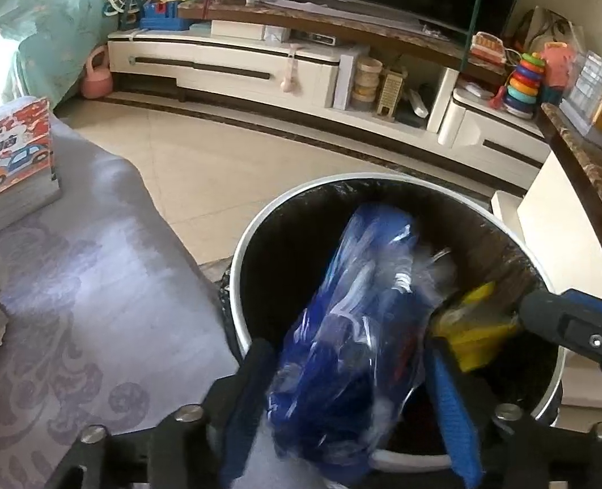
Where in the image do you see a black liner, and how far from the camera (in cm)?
(495, 259), 23 centimeters
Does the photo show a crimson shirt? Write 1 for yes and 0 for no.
0
